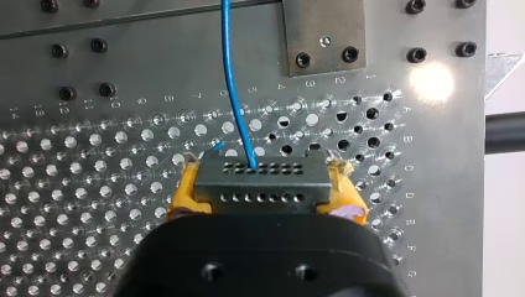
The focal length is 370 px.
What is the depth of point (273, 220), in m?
0.09
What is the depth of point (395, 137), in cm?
27.5
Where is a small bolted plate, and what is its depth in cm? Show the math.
Pixel: (325, 22)
Endpoints: (286, 38), (364, 33)
Size in pixels = √((364 - 286)² + (38 - 33)²) = 78 px
True size ≈ 5.3 cm
Depth = focal length · true size / size in pixels = 370 · 5.3 / 78 = 25.1 cm
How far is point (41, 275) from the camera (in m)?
0.31
